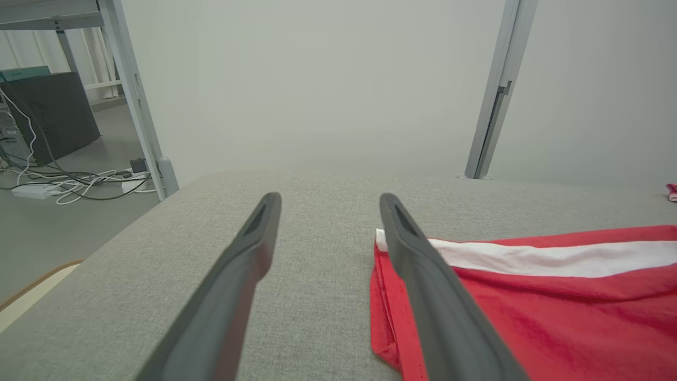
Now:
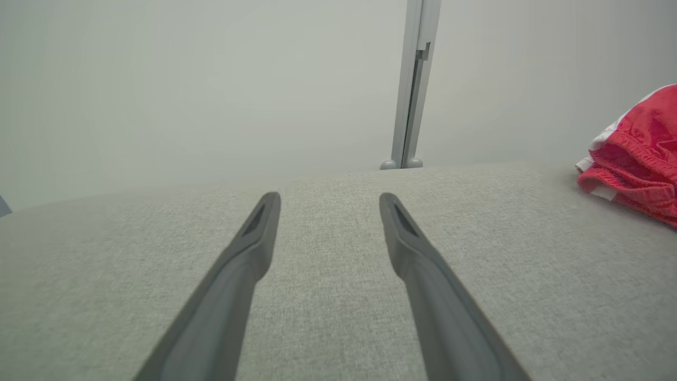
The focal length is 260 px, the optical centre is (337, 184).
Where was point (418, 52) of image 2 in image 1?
[499, 88]
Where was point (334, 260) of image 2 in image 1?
[431, 217]
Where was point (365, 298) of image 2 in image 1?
[450, 235]
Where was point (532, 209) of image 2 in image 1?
[571, 213]
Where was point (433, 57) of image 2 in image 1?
[513, 93]
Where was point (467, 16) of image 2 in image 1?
[548, 62]
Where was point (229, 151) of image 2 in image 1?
[334, 152]
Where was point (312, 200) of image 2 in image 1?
[412, 187]
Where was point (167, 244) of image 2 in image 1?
[332, 197]
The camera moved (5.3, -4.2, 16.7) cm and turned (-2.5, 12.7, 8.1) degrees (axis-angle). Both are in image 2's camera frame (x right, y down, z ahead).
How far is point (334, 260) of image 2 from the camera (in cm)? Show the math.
Same point in image 1: (431, 217)
Lens distortion: small
Without the rotation = (431, 217) rotated by (2.5, -12.7, -8.1) degrees = (372, 195)
Disparity in y = 195 − 260 = -65 px
Pixels from centre = 195 − 184 = 11 px
Depth = (focal length × move down − pixels from centre × move ahead) / disparity = (260 × (-4.2) − 11 × 16.7) / (-65) = (-1092 − 183.7) / (-65) = -1275.7 / (-65) = 19.6 cm
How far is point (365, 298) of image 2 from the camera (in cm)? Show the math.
Same point in image 1: (450, 235)
Lens distortion: small
Without the rotation = (450, 235) rotated by (2.5, -12.7, -8.1) degrees = (391, 209)
Disparity in y = 209 − 298 = -89 px
Pixels from centre = 209 − 184 = 25 px
Depth = (focal length × move down − pixels from centre × move ahead) / disparity = (260 × (-4.2) − 25 × 16.7) / (-89) = (-1092 − 417.5) / (-89) = -1509.5 / (-89) = 17.0 cm
